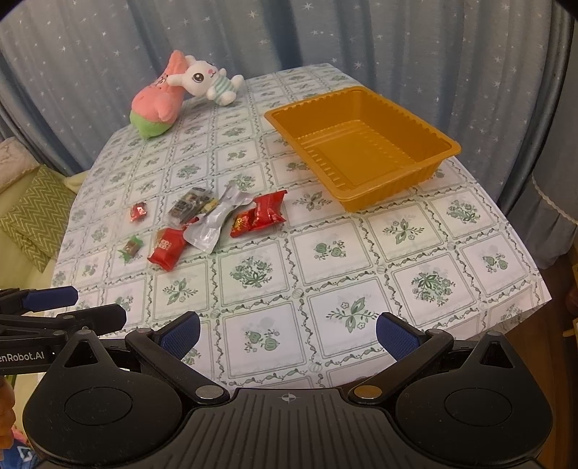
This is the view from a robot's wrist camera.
Question: Quick one: depth of pixel <298, 378>?
Answer: 9.8in, roughly.

Question: Tell me if the blue starred curtain at <325, 32> is beyond 60in from the camera.
Answer: No.

Question: Which of pixel <279, 140> or pixel <270, 95> is the shorter distance from the camera?
Answer: It looks like pixel <279, 140> is nearer.

Question: Give the 3D distance separating pixel <298, 378> and the blue starred curtain at <325, 32>.
Answer: My estimate is 37.9in.

Question: camera to pixel <130, 69> distance pls
Answer: It's roughly 29.2in from the lens.

Question: Need to know if pixel <421, 369> is further from the camera than pixel <437, 157>.
Answer: No.

